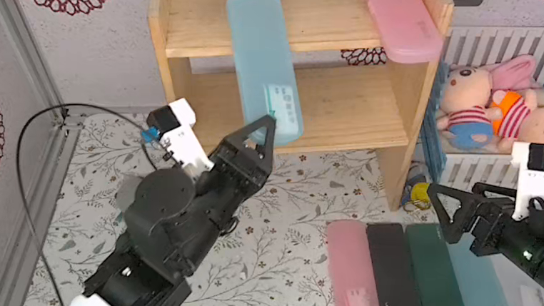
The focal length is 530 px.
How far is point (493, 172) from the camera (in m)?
1.05
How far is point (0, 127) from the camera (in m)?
1.05
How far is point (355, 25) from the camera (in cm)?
73.9
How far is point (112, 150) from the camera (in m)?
1.17
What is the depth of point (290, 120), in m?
0.67
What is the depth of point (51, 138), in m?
1.26
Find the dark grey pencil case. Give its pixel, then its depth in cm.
(399, 298), 93.2 cm
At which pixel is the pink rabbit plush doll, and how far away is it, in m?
(468, 92), 1.070 m
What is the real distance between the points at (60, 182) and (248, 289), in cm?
48.3
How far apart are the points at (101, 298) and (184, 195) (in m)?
0.13
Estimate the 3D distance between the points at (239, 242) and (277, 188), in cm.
14.7
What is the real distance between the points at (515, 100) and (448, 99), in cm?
12.8
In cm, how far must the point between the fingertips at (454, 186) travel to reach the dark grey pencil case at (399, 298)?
30.7
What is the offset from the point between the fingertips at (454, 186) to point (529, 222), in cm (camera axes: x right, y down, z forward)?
5.5, 3.6, -9.8
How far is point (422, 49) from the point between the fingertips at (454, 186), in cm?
18.7
